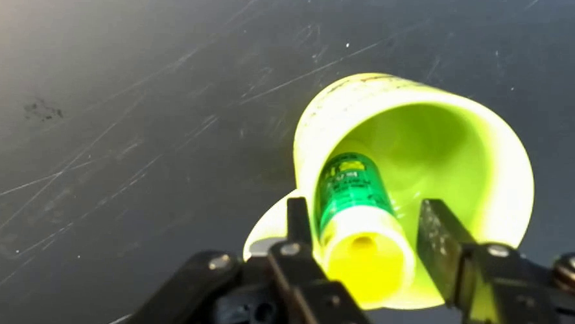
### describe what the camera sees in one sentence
A yellow-green cup lies on its side on a scratched dark surface with a green and yellow glue stick in it, and black gripper fingers reach in from the bottom.

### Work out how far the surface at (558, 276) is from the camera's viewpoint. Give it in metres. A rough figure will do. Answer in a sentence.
It's 0.12 meters away.

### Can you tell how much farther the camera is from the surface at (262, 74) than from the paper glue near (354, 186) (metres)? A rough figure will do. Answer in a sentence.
It's 0.08 meters farther away.

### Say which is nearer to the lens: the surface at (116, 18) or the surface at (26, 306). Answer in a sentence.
It looks like the surface at (116, 18) is nearer.

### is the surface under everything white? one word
Black

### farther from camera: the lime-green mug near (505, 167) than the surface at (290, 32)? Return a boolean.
false

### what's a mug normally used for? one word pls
Drinking

